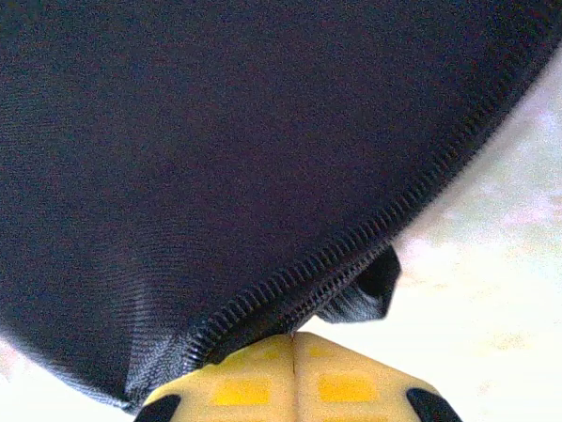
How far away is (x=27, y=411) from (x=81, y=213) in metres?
0.149

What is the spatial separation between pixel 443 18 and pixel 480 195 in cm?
7.0

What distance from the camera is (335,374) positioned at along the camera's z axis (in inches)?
2.79

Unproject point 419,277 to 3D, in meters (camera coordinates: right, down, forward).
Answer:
(0.057, 0.028, 0.151)

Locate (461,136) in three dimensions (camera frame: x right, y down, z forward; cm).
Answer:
(6.1, -2.5, 12.2)

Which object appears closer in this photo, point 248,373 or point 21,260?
point 248,373

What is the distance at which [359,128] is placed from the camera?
0.439ft

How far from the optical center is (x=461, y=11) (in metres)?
0.134

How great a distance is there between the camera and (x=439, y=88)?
5.11 inches

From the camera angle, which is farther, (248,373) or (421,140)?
(421,140)

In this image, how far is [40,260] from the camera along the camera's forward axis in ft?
0.458

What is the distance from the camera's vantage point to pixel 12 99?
16.9 cm

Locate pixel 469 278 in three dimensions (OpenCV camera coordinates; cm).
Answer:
(7.6, 2.7, 14.5)

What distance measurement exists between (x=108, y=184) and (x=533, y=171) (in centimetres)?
16.5

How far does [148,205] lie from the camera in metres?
0.136

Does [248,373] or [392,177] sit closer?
[248,373]

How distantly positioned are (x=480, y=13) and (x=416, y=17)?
22 millimetres

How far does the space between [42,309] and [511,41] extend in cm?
19.3

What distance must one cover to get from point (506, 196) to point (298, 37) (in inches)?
4.10

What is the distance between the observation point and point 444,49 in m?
0.133

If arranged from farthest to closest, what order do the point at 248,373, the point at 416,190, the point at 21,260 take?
1. the point at 21,260
2. the point at 416,190
3. the point at 248,373

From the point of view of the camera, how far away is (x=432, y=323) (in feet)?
0.491

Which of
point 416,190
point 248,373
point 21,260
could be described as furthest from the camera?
point 21,260
